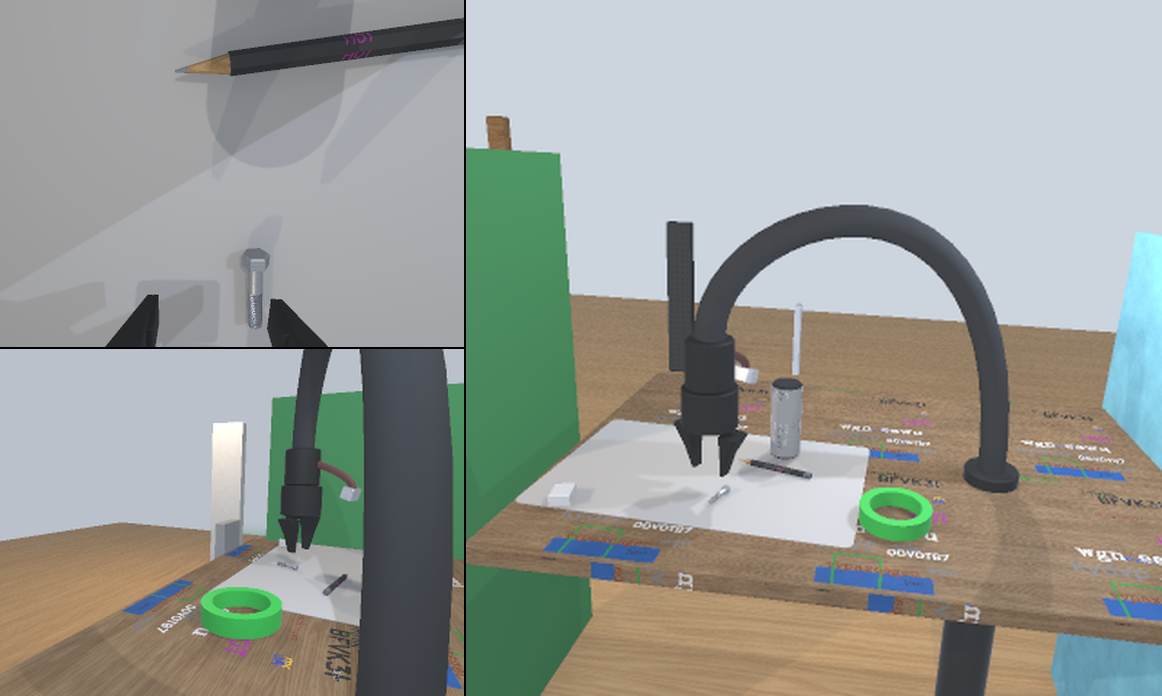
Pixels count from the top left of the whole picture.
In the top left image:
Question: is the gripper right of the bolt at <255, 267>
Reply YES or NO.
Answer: NO

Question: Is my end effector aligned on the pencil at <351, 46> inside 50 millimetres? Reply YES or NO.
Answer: NO

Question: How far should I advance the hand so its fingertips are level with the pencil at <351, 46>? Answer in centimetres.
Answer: roughly 2.8 centimetres

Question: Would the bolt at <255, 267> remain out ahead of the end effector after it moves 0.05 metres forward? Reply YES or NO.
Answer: NO

